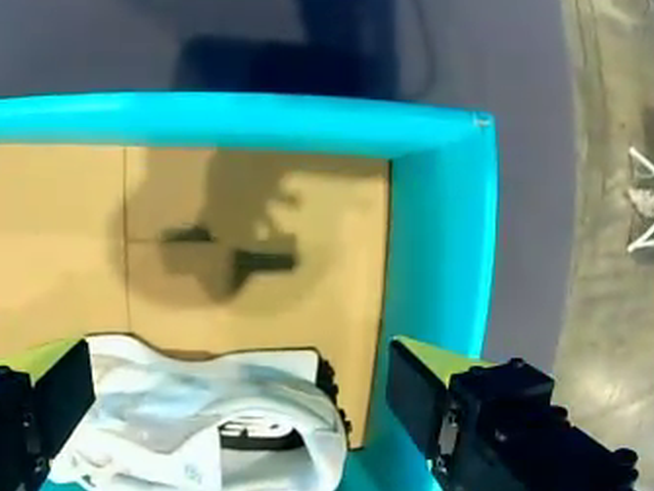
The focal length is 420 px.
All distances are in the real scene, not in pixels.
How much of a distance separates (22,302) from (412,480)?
344 millimetres

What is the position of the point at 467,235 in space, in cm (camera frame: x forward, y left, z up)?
(22.9, -8.1, 0.4)

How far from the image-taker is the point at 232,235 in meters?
0.315

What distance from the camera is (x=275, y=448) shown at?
30.4 centimetres

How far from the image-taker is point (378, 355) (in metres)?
0.358

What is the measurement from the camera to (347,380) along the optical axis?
357 millimetres

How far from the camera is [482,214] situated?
0.696 ft

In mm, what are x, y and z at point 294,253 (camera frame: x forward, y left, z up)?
(328, 25, -6)

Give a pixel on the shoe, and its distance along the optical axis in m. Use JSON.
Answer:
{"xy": [204, 421], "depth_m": 0.237}

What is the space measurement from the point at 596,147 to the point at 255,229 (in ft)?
5.191

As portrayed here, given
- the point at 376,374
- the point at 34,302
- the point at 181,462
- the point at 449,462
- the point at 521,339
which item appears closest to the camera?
the point at 449,462

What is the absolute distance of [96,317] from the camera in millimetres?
299

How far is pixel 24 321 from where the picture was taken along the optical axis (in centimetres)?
28.4

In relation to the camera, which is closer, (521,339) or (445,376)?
(445,376)

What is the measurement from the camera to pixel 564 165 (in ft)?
1.277

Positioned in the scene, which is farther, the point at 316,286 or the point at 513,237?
the point at 513,237

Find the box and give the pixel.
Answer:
[169,118]

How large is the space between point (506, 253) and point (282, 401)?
254 millimetres

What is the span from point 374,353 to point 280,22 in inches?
11.48
